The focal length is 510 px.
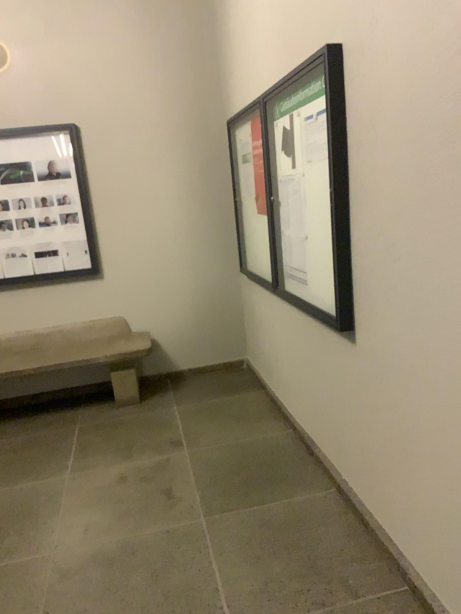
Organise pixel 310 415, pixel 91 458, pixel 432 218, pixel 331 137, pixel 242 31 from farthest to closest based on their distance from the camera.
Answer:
pixel 242 31, pixel 91 458, pixel 310 415, pixel 331 137, pixel 432 218

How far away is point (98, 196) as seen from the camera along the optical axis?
397 cm

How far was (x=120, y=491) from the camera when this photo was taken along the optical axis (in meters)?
2.71

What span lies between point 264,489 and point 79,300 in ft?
7.38

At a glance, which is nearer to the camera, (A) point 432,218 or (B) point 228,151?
(A) point 432,218

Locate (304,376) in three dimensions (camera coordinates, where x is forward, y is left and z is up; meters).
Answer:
(2.90, -0.43, -0.43)

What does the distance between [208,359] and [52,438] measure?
1.48m

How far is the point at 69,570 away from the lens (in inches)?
85.4

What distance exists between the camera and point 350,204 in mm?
2031

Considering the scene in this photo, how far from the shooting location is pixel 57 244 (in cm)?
397

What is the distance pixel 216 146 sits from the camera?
4086 mm

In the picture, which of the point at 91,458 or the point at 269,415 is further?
the point at 269,415

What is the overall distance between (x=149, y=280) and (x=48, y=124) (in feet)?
4.56

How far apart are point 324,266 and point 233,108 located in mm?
1748

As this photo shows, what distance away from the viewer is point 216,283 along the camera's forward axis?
14.1 feet

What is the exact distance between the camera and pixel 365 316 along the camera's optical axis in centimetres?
204

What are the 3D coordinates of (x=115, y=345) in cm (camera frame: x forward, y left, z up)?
(388, 87, -34)

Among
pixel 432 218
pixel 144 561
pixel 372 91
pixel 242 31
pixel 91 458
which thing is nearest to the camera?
pixel 432 218

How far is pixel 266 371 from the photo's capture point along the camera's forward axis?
3762 millimetres

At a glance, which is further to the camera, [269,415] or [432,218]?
[269,415]

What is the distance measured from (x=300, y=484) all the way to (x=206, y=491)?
1.58ft

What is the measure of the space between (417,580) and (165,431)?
1875mm

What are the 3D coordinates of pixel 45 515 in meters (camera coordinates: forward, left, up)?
(2.57, 0.92, -1.08)
